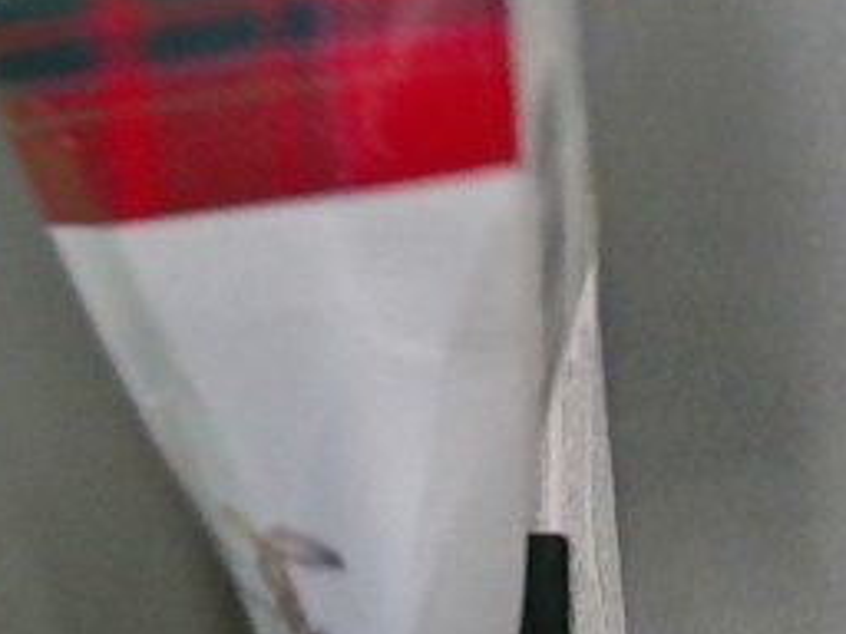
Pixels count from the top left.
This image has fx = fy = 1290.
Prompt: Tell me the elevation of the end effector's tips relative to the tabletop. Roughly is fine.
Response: 5 centimeters

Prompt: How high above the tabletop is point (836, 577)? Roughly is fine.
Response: 0 centimeters

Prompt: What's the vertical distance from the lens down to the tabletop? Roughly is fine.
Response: 19 centimeters

